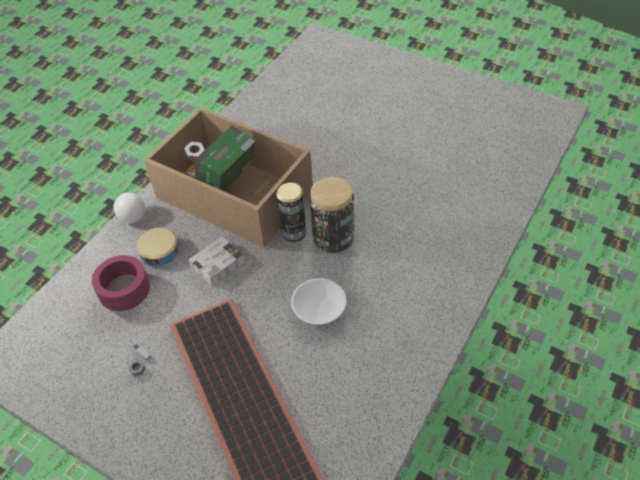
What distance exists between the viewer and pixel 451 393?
1.964 m

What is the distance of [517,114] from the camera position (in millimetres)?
1676

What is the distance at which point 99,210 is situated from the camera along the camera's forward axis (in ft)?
8.180

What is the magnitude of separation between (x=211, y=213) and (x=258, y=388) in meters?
0.426

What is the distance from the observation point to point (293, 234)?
55.88 inches

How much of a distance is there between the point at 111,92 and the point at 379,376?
2.179m

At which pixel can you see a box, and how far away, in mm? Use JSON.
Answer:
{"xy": [216, 261], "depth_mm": 1387}

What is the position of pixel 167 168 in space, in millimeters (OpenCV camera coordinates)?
(-324, -152, 1434)

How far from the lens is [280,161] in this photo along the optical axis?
152.4 centimetres

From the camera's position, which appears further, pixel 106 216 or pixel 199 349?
pixel 106 216

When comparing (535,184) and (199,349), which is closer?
(199,349)

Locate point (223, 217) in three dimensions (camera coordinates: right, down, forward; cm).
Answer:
(-20.6, -4.8, 144.1)

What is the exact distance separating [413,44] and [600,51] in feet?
2.687

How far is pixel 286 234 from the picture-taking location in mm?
1426

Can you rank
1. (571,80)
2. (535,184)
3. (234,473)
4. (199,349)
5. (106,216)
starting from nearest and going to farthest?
(234,473) < (199,349) < (535,184) < (106,216) < (571,80)

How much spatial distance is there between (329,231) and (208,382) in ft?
1.245

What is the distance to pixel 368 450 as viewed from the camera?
45.08 inches

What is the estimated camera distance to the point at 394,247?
4.671 feet

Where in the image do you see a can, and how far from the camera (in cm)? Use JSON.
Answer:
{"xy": [291, 212], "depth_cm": 136.6}
